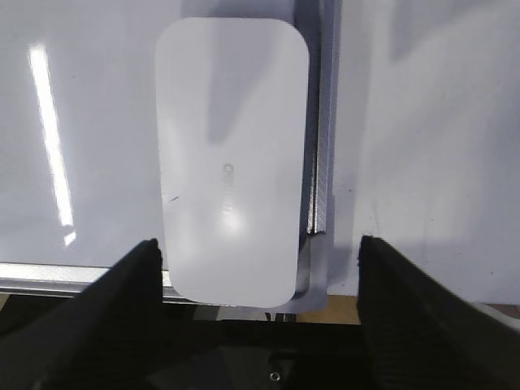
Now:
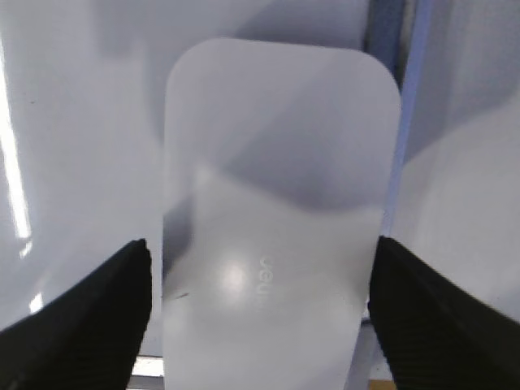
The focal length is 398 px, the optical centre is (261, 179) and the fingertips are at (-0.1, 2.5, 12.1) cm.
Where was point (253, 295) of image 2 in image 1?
[221, 191]
